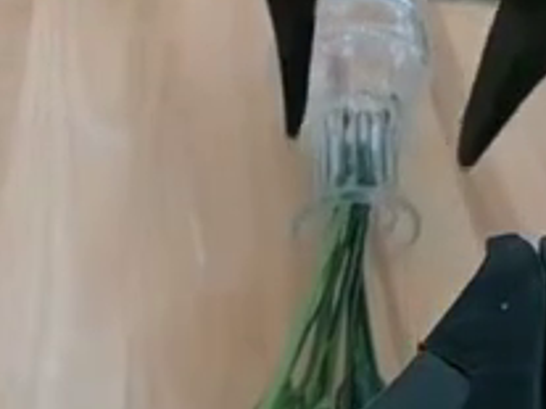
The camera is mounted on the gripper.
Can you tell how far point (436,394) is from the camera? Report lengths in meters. around 0.066m
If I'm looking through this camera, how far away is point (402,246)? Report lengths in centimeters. around 35.6cm
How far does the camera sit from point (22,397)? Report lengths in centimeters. around 29.7cm
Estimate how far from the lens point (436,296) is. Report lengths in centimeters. around 33.8cm
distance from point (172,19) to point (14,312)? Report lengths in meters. around 0.186m
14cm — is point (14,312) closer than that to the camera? no
